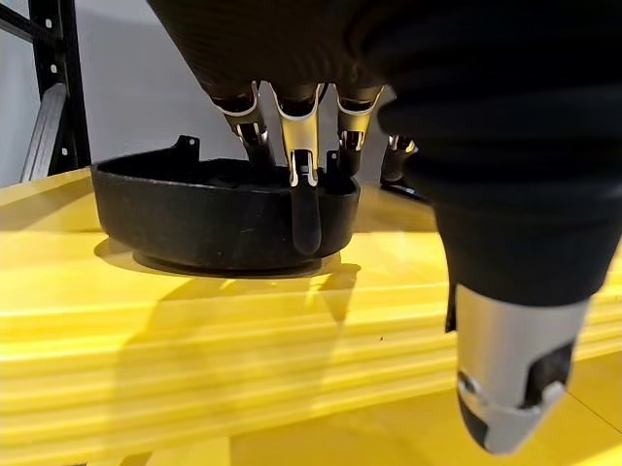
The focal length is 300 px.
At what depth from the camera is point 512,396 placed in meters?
0.068

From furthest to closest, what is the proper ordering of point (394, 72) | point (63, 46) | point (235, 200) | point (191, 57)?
point (63, 46), point (235, 200), point (191, 57), point (394, 72)

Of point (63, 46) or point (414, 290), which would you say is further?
point (63, 46)

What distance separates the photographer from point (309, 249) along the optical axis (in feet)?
0.472

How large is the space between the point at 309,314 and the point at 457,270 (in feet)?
0.159

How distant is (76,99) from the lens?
53.9cm

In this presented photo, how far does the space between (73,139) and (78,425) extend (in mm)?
617

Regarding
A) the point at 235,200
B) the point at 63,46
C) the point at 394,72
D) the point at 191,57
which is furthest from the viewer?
the point at 63,46

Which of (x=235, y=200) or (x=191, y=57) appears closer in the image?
(x=191, y=57)

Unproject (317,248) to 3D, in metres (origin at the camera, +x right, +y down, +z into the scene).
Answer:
(0.000, -0.001, 0.148)

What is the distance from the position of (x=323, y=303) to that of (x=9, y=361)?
0.357ft

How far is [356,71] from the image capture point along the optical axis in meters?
0.081

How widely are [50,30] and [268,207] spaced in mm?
658

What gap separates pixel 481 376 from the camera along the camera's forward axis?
0.223 ft

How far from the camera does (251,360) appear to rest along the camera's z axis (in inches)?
3.65

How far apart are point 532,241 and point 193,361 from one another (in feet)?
0.384

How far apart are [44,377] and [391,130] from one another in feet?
0.457

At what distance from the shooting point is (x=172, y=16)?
7.1 cm

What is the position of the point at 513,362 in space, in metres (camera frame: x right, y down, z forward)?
(0.041, 0.024, 0.064)

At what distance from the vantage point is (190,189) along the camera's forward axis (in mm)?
137

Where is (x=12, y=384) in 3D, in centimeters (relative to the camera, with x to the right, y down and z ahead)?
(-10.5, 4.6, 10.3)

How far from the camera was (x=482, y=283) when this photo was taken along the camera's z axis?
0.208 ft
